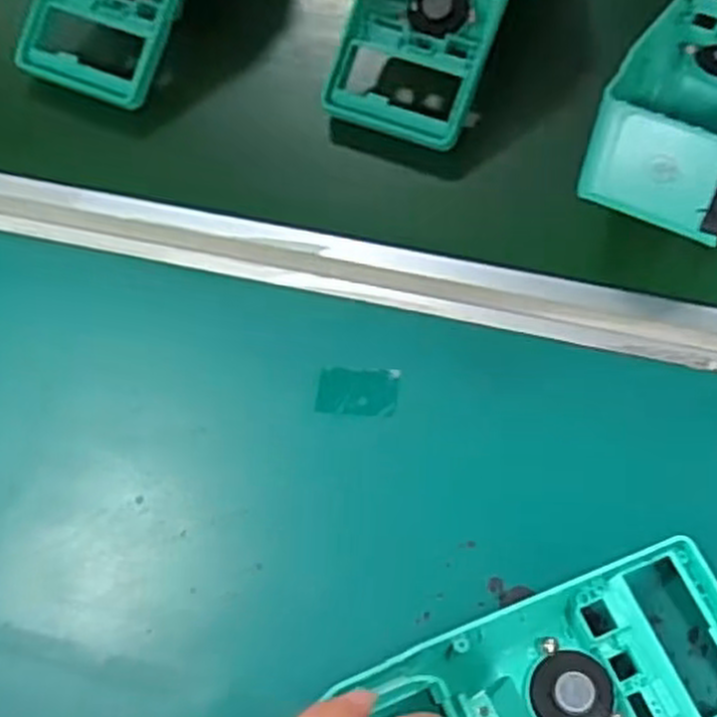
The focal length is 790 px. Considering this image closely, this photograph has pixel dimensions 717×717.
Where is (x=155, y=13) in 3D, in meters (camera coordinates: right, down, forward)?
(-0.101, -0.181, 0.526)

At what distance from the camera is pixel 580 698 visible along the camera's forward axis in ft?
0.924

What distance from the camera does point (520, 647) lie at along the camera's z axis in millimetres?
304

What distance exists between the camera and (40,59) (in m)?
0.537

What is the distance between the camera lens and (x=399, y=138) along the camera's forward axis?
1.562 feet

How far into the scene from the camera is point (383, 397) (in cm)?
39.3

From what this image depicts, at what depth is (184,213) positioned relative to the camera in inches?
18.84

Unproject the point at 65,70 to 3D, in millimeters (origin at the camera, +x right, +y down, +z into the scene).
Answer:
(-150, -148, 527)

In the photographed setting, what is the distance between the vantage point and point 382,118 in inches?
18.80

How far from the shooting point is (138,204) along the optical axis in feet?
1.595

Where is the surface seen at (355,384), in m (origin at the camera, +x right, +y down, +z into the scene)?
(0.004, 0.016, 0.398)

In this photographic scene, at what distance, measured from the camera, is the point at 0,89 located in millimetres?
739
